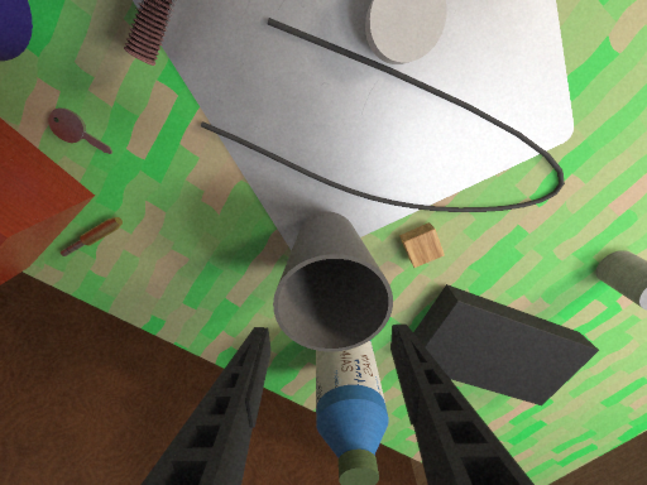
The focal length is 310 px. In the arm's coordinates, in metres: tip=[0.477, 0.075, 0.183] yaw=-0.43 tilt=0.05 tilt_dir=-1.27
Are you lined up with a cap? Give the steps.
Cap: pixel (405, 28)
Where the gripper would land: (320, 192)
Gap right in the image ≈ 0.062 m
Gap up in the image ≈ 0.119 m
Image right, in the arm's axes = (cos(yaw), sin(yaw)) = (cos(-0.43), sin(-0.43)) = (0.909, -0.417)
Image up, in the arm's axes = (-sin(yaw), cos(yaw)) = (0.417, 0.909)
Move = gap right × image right + gap up × image up = 0.062 × (0.909, -0.417) + 0.119 × (0.417, 0.909) = (0.106, 0.082) m
Target = tip + move = (0.477, 0.075) + (0.106, 0.082) = (0.583, 0.157) m
Length of the move = √(0.106² + 0.082²) = 0.134 m
Lined up (within 0.02 m)? 0.134 ≥ 0.02, so no
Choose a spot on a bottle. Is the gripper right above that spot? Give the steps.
Bottle: pixel (351, 411)
Where the gripper would land: (320, 192)
Gap right in the image ≈ 0.019 m
Gap up in the image ≈ -0.153 m
Image right, in the arm's axes = (cos(yaw), sin(yaw)) = (cos(-0.43), sin(-0.43)) = (0.909, -0.417)
Image up, in the arm's axes = (-sin(yaw), cos(yaw)) = (0.417, 0.909)
Move = gap right × image right + gap up × image up = 0.019 × (0.909, -0.417) + (-0.153) × (0.417, 0.909) = (-0.047, -0.147) m
Target = tip + move = (0.477, 0.075) + (-0.047, -0.147) = (0.430, -0.072) m
Length of the move = √((-0.047)² + (-0.147)²) = 0.154 m
Lined up (within 0.02 m)? 0.154 ≥ 0.02, so no
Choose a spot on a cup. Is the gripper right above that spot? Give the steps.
Cup: pixel (331, 288)
Where the gripper would land: (320, 192)
Gap right in the image ≈ 0.007 m
Gap up in the image ≈ -0.076 m
Image right, in the arm's axes = (cos(yaw), sin(yaw)) = (cos(-0.43), sin(-0.43)) = (0.909, -0.417)
Image up, in the arm's axes = (-sin(yaw), cos(yaw)) = (0.417, 0.909)
Move = gap right × image right + gap up × image up = 0.007 × (0.909, -0.417) + (-0.076) × (0.417, 0.909) = (-0.025, -0.072) m
Target = tip + move = (0.477, 0.075) + (-0.025, -0.072) = (0.452, 0.003) m
Length of the move = √((-0.025)² + (-0.072)²) = 0.076 m
Lined up (within 0.02 m)? 0.076 ≥ 0.02, so no
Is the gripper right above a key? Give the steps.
Key: pixel (73, 129)
Where the gripper would land: (320, 192)
Gap right in the image ≈ -0.195 m
Gap up in the image ≈ 0.061 m
Image right, in the arm's axes = (cos(yaw), sin(yaw)) = (cos(-0.43), sin(-0.43)) = (0.909, -0.417)
Image up, in the arm's axes = (-sin(yaw), cos(yaw)) = (0.417, 0.909)
Move = gap right × image right + gap up × image up = -0.195 × (0.909, -0.417) + 0.061 × (0.417, 0.909) = (-0.152, 0.137) m
Target = tip + move = (0.477, 0.075) + (-0.152, 0.137) = (0.325, 0.212) m
Length of the move = √((-0.152)² + 0.137²) = 0.205 m
Lined up (within 0.02 m)? 0.205 ≥ 0.02, so no
